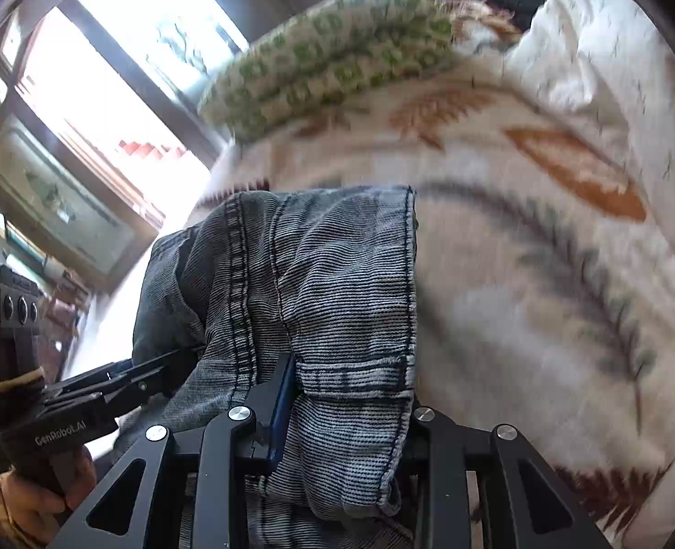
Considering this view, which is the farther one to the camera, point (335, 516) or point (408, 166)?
point (408, 166)

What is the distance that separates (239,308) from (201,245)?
47mm

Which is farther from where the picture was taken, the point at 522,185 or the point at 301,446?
the point at 522,185

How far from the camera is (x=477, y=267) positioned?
170 millimetres

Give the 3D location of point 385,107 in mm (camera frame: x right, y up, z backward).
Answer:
(69, 233, -338)

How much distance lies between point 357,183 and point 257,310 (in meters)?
0.193

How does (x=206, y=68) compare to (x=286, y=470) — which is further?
(x=206, y=68)

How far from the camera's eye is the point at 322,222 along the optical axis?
0.407 feet

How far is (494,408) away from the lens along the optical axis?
12.1cm

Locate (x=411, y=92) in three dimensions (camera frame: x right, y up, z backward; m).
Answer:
(0.110, 0.267, -0.338)

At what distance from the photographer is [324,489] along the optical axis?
0.224 ft

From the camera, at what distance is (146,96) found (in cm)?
96.1

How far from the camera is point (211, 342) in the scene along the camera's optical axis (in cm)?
11.9

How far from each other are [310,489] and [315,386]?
37 mm

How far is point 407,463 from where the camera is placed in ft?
0.207

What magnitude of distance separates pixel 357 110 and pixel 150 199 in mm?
2120

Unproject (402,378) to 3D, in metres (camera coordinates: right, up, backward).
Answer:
(0.020, -0.032, -0.081)

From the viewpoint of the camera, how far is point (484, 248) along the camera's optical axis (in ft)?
0.572

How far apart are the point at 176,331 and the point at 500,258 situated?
20.7 centimetres

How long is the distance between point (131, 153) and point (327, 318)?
4426 mm

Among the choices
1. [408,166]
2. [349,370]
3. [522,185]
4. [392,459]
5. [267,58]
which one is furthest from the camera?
[267,58]

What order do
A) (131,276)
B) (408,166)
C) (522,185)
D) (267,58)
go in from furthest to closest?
(131,276)
(267,58)
(408,166)
(522,185)

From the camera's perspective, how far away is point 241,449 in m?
0.063
